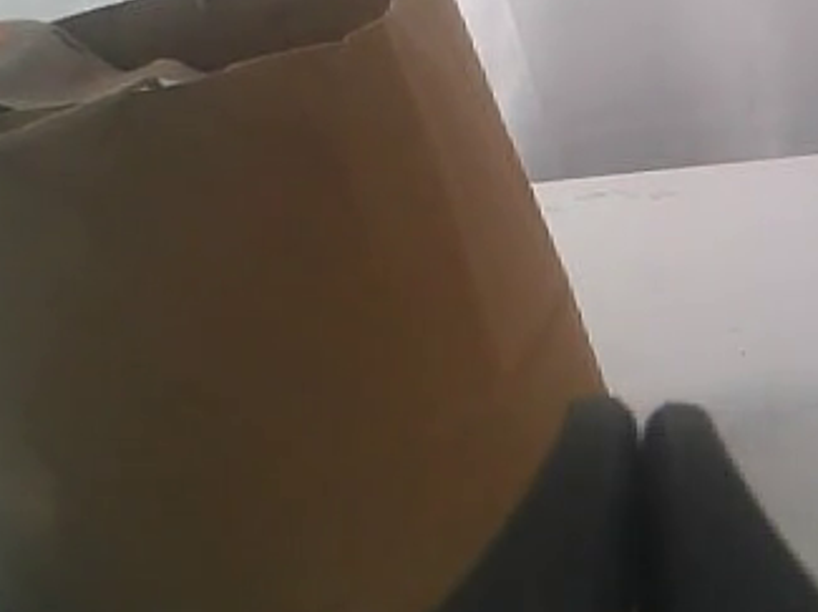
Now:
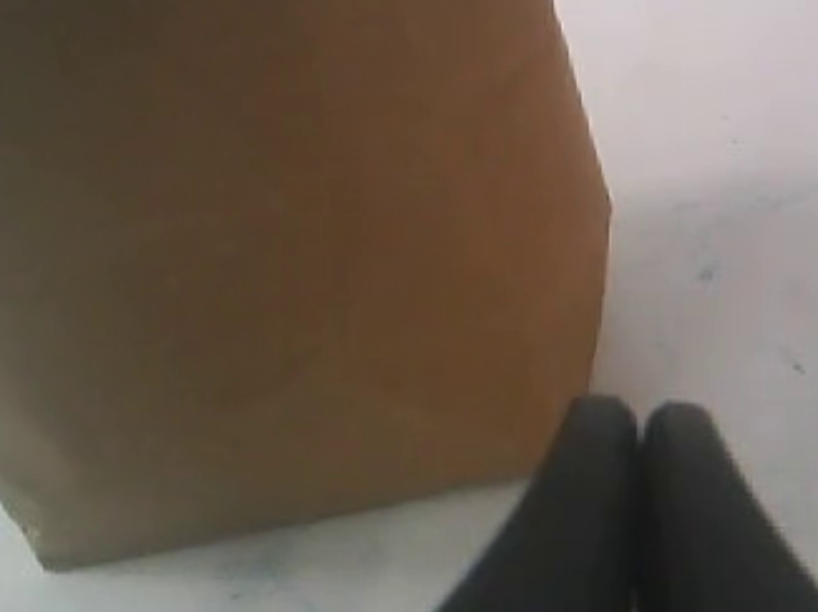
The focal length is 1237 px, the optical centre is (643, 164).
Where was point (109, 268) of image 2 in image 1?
[172, 486]
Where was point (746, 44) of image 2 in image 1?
[752, 254]
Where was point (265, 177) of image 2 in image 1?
[324, 406]
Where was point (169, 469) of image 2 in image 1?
out of view
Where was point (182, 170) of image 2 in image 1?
[249, 398]
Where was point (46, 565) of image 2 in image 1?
out of view
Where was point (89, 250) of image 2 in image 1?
[155, 470]
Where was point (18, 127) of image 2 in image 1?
[105, 358]
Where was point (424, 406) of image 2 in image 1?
out of view
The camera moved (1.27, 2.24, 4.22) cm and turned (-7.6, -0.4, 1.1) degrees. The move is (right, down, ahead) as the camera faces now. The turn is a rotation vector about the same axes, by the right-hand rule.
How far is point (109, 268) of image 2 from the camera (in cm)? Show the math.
Same point in image 1: (172, 486)
Lens distortion: small
With the camera's turn undone = (172, 486) rotated by (7.6, 0.4, -1.1) degrees = (198, 324)
Shift in x = 198 - 109 = 89 px
Pixels from centre = 198 - 643 = -445 px
Depth = (focal length * move right - pixels from centre * move ahead) / shift = (1237 * 1.27 - (-445) * 4.22) / 89 = (1570.99 - (-1877.9)) / 89 = 3448.89 / 89 = 38.8 cm
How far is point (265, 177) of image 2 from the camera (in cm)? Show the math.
Same point in image 1: (324, 406)
Lens distortion: small
With the camera's turn undone = (324, 406) rotated by (7.6, 0.4, -1.1) degrees = (342, 245)
Shift in x = 342 - 265 = 77 px
Pixels from centre = 342 - 643 = -301 px
Depth = (focal length * move right - pixels from centre * move ahead) / shift = (1237 * 1.27 - (-301) * 4.22) / 77 = (1570.99 - (-1270.22)) / 77 = 2841.21 / 77 = 36.9 cm
